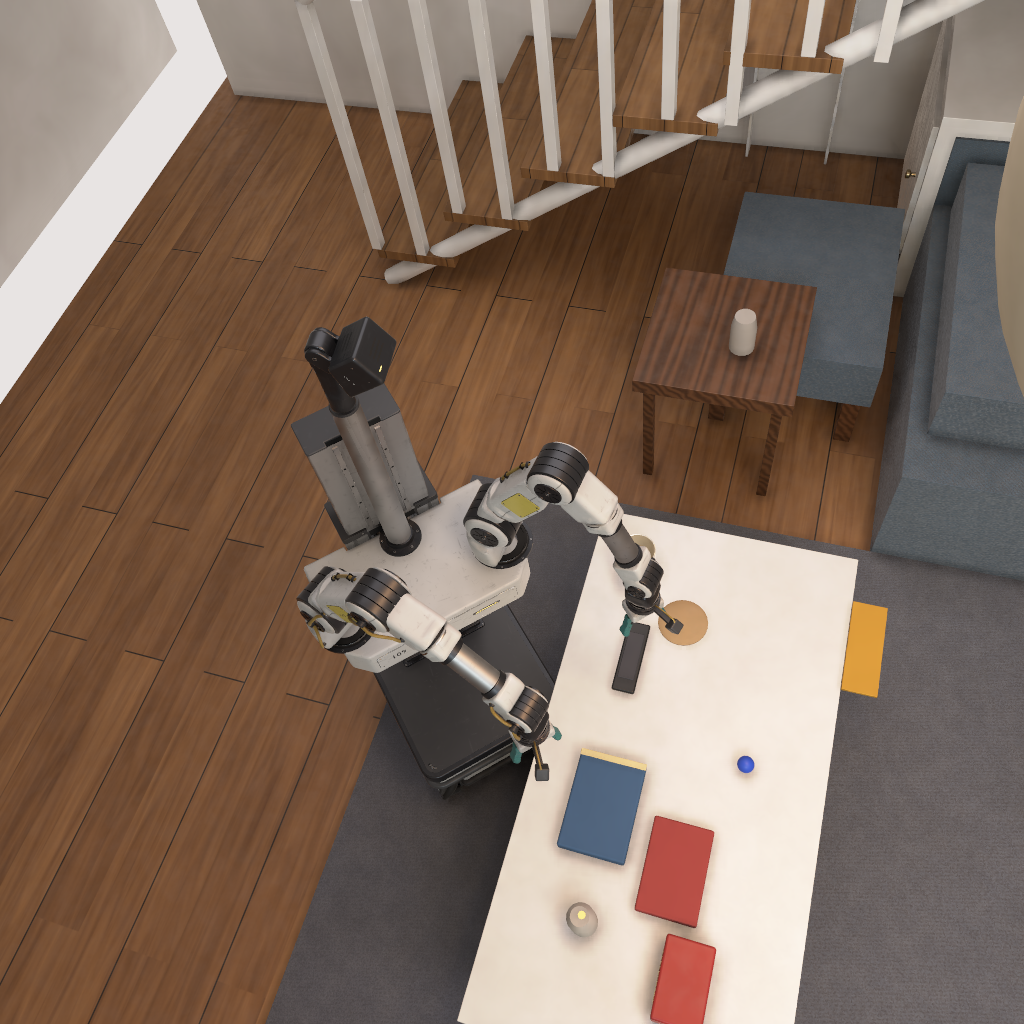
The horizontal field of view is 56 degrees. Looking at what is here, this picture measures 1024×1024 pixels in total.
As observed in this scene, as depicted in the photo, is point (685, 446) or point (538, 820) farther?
point (685, 446)

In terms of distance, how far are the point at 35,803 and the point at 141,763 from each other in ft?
1.028

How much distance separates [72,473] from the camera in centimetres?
335.7

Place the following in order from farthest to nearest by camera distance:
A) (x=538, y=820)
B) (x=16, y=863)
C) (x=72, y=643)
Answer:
(x=72, y=643) > (x=16, y=863) > (x=538, y=820)

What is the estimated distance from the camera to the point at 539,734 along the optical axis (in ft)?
5.499

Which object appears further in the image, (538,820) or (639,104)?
(639,104)

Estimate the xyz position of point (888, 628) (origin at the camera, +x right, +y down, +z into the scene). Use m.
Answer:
(1.061, 0.328, 2.699)

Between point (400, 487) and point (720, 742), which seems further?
point (720, 742)

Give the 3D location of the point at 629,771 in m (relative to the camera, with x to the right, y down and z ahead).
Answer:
(0.261, 0.577, 2.129)

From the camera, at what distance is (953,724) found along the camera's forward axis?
2541 millimetres

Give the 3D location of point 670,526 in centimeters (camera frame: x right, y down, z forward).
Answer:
(40.9, 3.7, 247.1)

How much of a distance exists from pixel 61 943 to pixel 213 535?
1249mm

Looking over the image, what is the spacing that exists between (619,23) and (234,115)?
1.919 metres

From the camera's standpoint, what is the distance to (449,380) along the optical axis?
3382 millimetres

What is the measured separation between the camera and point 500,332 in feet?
11.389

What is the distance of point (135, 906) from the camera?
2559mm

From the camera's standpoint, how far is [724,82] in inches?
108.22

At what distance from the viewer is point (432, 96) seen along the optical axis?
112.58 inches

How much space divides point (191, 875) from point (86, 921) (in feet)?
0.961

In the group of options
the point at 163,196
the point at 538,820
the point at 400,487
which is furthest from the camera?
the point at 163,196

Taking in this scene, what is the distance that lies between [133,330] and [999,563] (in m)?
3.116

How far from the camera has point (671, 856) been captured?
203.1 centimetres

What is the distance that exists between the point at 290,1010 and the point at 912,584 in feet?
6.636
